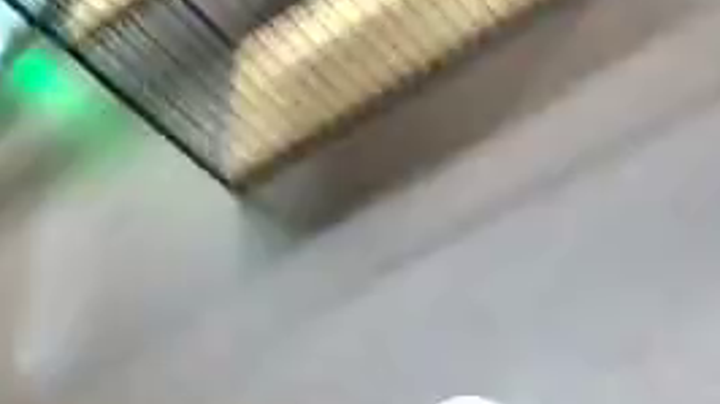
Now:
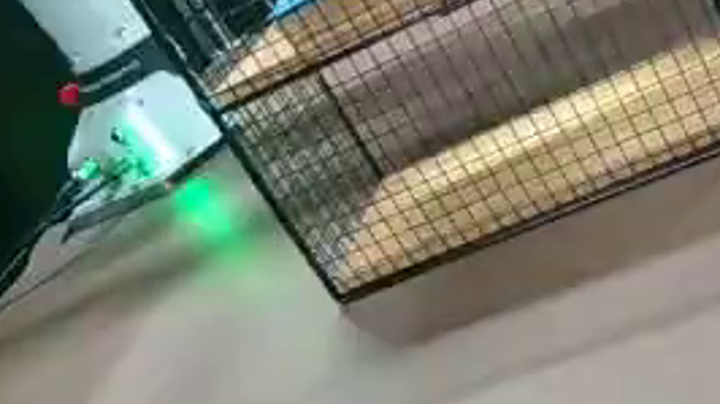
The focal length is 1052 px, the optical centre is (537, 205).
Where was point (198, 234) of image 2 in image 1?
[55, 121]
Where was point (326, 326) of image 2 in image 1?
[227, 220]
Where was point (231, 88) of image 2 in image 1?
[77, 26]
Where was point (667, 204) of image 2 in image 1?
[518, 64]
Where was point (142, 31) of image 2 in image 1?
out of view
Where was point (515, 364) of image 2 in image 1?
[416, 245]
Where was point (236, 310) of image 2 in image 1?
[128, 208]
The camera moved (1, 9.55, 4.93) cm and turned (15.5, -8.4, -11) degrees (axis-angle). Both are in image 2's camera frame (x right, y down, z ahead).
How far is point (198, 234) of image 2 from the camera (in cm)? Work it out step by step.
In image 1: (55, 121)
Lens distortion: small
Corrected for the turn = (55, 121) rotated by (-15.5, 8.4, 11) degrees = (226, 331)
Shift in y = 331 - 234 = 97 px
Pixels from centre = 331 - 205 = 126 px
Depth = (focal length * move down - pixels from centre * move ahead) / shift = (1052 * 9.55 - 126 * 4.93) / 97 = (10046.6 - 621.18) / 97 = 9425.42 / 97 = 97.2 cm
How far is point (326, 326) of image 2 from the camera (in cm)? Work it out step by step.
In image 1: (227, 220)
Lens distortion: small
Corrected for the turn = (227, 220) rotated by (-15.5, 8.4, 11) degrees = (357, 460)
Shift in y = 460 - 326 = 134 px
Pixels from centre = 460 - 205 = 255 px
Depth = (focal length * move down - pixels from centre * move ahead) / shift = (1052 * 9.55 - 255 * 4.93) / 134 = (10046.6 - 1257.15) / 134 = 8789.45 / 134 = 65.6 cm
